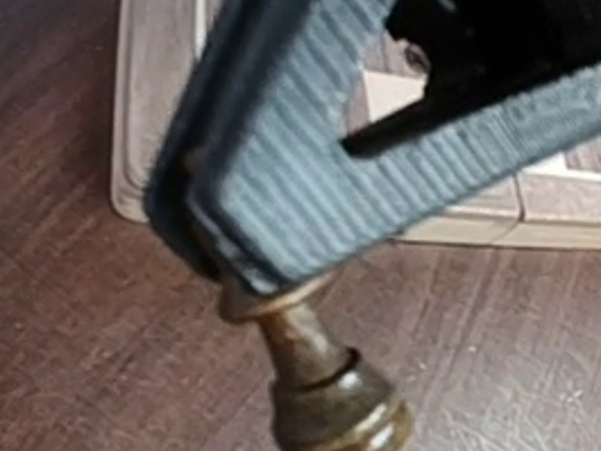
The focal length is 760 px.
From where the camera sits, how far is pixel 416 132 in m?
0.09

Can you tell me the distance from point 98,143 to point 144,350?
0.07m

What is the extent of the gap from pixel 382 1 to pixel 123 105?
0.17 metres

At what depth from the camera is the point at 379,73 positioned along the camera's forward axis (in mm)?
275

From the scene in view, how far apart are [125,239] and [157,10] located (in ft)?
0.25

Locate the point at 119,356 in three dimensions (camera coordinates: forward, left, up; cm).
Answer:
(22.4, 5.5, -4.0)

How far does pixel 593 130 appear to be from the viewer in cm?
9.2

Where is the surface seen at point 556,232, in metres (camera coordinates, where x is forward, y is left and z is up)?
(0.292, -0.102, -0.004)

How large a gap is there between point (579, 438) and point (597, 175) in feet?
0.36

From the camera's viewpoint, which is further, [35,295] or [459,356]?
[459,356]

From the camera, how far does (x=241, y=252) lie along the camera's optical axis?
0.08m

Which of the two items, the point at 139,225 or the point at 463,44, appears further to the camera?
the point at 139,225

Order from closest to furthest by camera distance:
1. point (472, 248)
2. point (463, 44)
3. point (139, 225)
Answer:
point (463, 44) < point (139, 225) < point (472, 248)

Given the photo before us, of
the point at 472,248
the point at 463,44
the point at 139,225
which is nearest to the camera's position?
the point at 463,44

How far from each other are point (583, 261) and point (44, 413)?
8.80 inches

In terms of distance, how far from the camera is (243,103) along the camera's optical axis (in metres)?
0.08

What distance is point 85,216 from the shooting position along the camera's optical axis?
0.780ft

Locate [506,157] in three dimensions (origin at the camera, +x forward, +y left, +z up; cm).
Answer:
(8.8, -2.4, 0.8)

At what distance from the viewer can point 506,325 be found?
283mm

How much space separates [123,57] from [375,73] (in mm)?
91

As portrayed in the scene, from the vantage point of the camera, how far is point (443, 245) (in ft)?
0.94

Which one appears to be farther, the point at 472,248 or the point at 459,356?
the point at 472,248

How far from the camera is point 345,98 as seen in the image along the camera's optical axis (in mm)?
81
